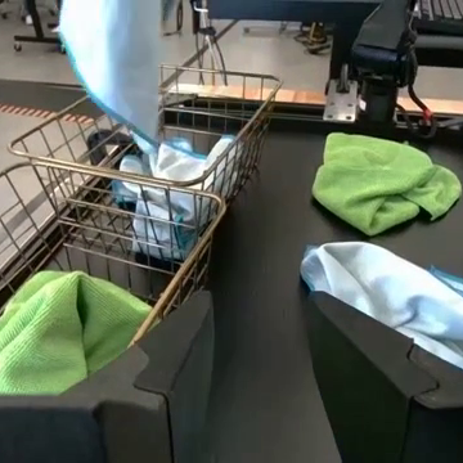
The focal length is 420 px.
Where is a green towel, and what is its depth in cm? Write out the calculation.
Position in the image: (378, 180)
Edge pixels: (319, 169), (448, 208)
Size in pixels = √((448 - 319)² + (208 - 169)²) = 135 px
Physical size ≈ 16.2 cm
Depth = focal length × physical size / size in pixels = 420 × 16.2 / 135 = 50.4 cm
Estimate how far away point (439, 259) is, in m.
0.44
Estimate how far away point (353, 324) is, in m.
0.08
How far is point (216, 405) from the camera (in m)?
0.33
